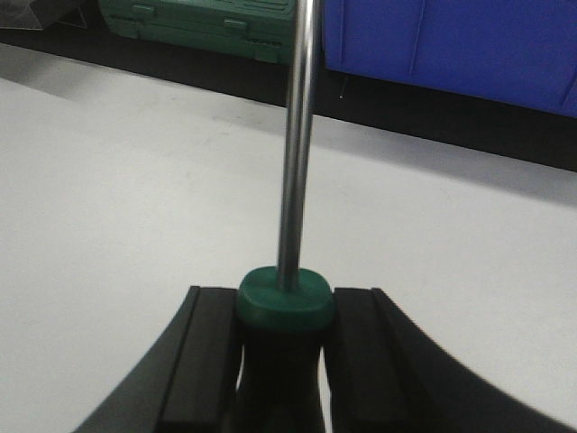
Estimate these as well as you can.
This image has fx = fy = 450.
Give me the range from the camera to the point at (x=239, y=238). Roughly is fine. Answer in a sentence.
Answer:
The range from the camera to the point at (x=239, y=238) is 520 mm.
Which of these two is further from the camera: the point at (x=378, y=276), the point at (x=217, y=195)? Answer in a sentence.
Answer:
For the point at (x=378, y=276) versus the point at (x=217, y=195), the deeper object is the point at (x=217, y=195).
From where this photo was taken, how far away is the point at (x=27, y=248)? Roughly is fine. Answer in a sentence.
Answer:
The camera is separated from the point at (x=27, y=248) by 521 mm.
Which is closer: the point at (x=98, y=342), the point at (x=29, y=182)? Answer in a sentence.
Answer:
Out of the point at (x=98, y=342) and the point at (x=29, y=182), closest to the camera is the point at (x=98, y=342).
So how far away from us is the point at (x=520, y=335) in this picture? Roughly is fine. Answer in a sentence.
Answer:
The estimated depth of the point at (x=520, y=335) from the camera is 436 mm.
